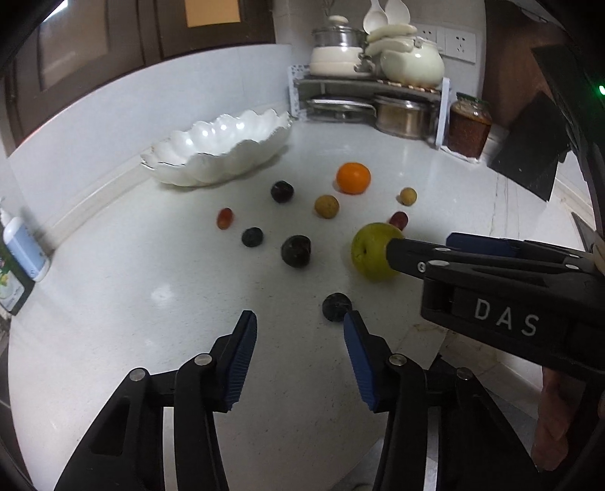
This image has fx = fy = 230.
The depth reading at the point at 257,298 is 190 millimetres.
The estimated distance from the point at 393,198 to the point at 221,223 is 216 millimetres.
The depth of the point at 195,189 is 337 millimetres.
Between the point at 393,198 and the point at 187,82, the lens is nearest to the point at 393,198.
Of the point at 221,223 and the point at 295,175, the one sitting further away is the point at 295,175.
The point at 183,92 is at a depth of 374 millimetres.
